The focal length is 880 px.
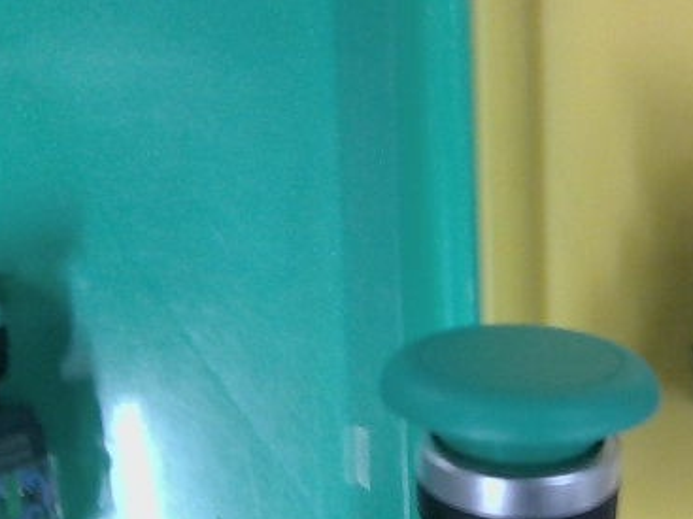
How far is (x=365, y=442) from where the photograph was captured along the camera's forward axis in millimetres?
230

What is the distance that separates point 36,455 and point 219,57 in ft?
0.375

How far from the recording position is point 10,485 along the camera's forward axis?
22.3 centimetres

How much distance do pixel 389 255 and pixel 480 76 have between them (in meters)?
0.052

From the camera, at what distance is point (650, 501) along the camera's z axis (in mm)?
224

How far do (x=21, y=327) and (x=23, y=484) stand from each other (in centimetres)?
4.3

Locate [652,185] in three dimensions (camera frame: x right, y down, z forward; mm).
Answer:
(81, -20, 227)

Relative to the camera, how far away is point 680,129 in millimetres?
227

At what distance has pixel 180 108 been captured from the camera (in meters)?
0.241

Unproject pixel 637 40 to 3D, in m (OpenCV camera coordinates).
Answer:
(0.076, -0.057, 0.229)

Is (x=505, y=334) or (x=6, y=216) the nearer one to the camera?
(x=505, y=334)

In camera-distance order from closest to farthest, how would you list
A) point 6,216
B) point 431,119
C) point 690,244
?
point 431,119
point 690,244
point 6,216

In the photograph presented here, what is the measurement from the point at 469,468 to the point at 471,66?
115mm

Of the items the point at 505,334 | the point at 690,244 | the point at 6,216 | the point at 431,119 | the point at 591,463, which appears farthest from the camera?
the point at 6,216

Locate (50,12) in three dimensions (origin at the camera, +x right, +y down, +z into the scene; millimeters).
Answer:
(-78, -65, 248)

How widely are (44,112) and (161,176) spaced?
0.118 feet

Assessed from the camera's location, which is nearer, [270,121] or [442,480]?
[442,480]

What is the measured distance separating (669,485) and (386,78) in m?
0.131

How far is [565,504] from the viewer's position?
113 mm

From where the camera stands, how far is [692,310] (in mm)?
226

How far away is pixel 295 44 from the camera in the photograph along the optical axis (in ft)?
0.779

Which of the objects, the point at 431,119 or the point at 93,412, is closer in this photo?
the point at 431,119

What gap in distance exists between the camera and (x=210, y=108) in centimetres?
24.0
